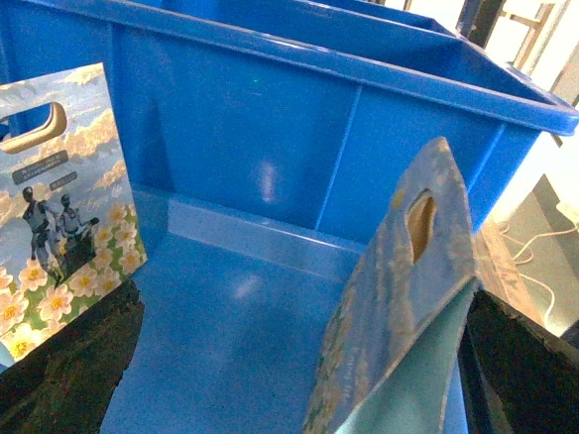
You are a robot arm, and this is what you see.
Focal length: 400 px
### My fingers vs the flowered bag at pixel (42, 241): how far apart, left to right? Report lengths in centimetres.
Left by 14.6 cm

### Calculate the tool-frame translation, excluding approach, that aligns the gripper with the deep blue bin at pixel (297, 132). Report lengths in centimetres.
Right by 0.9 cm; down by 3.4 cm

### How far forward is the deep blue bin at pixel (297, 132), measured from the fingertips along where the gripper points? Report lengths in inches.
Approx. 8.3 in

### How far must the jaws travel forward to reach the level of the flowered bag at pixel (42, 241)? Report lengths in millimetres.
Approx. 113 mm

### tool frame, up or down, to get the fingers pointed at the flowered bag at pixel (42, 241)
Down

